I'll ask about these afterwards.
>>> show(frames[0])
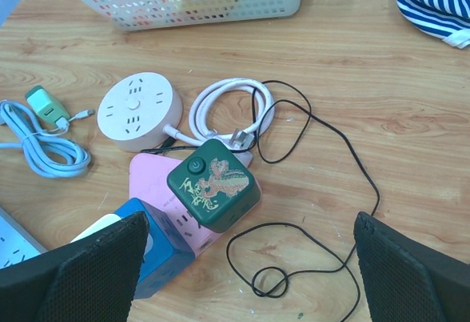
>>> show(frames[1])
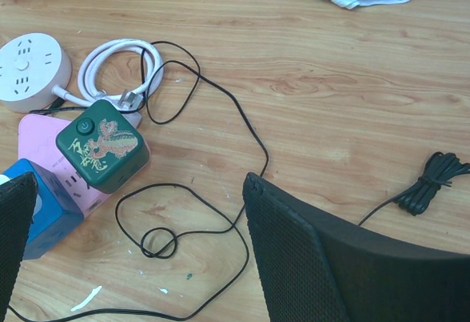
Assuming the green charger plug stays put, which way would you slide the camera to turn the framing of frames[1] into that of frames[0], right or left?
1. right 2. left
2.
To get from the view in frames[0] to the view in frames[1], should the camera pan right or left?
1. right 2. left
1.
